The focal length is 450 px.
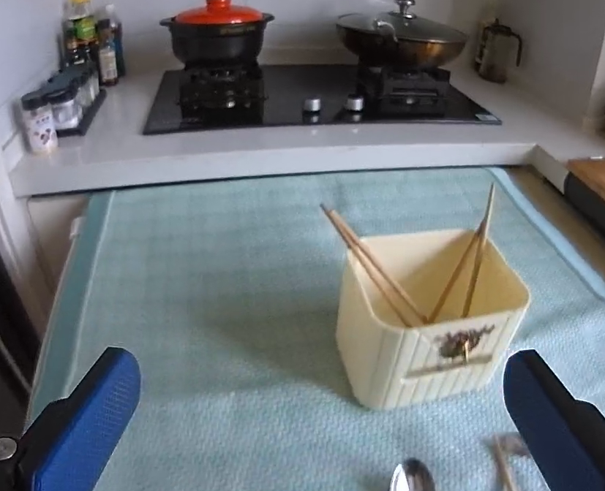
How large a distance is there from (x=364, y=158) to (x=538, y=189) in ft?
1.18

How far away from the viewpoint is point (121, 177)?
733 millimetres

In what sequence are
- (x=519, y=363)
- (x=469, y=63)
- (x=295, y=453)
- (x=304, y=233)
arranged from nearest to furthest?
1. (x=519, y=363)
2. (x=295, y=453)
3. (x=304, y=233)
4. (x=469, y=63)

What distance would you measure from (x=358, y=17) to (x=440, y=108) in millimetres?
298

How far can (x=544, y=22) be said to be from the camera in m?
1.01

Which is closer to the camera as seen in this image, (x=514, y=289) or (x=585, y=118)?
(x=514, y=289)

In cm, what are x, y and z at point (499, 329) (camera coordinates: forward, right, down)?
(38.5, 18.1, 7.9)

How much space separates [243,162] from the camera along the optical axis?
0.76 m

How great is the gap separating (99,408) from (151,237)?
59.1 centimetres

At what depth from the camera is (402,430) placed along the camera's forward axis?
1.369ft

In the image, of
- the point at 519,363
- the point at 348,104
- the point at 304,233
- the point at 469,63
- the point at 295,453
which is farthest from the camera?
the point at 469,63

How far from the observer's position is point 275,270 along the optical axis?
60.4 centimetres

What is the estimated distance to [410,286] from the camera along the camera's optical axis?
1.585 ft

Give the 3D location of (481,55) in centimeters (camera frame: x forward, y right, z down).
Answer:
(123.5, 55.3, -58.5)

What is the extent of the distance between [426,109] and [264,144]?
1.319 feet

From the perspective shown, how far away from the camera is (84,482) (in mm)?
80

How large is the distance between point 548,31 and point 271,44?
0.79 metres

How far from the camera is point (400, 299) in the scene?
1.536ft

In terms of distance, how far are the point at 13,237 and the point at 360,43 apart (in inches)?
32.15

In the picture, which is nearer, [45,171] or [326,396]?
[326,396]

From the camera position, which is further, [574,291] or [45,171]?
[45,171]

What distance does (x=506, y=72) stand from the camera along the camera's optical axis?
121.3cm

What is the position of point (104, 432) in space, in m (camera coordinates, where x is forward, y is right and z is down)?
(0.094, -0.047, 0.045)
